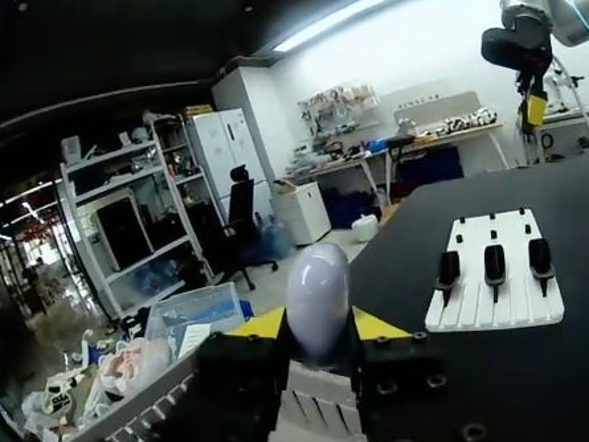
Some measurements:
Is the earbud case at (317,289) nearer to the camera than the spot at pixel (424,179), or the other way round? Answer: the earbud case at (317,289)
Between the spot at pixel (290,209) and the earbud case at (317,289), what's the distance? Answer in feet. Answer: 9 feet
Verify: the spot at pixel (152,275) has smaller depth from the camera than the spot at pixel (495,237). Answer yes or no. Answer: no
Say how far the spot at pixel (425,9) is from the spot at pixel (372,99). Answer in feet. Answer: 5 feet
Depth estimate for the spot at pixel (425,9), please. Answer in feet. Answer: 8 feet
Looking at this photo, what's the depth of the spot at pixel (441,113)? Answer in feet. Answer: 9 feet
Camera-to-spot at pixel (290,209) range? Answer in feet. Answer: 10 feet
Please give distance of the spot at pixel (495,237) from the spot at pixel (152,275). Answer in feet. Answer: 10 feet
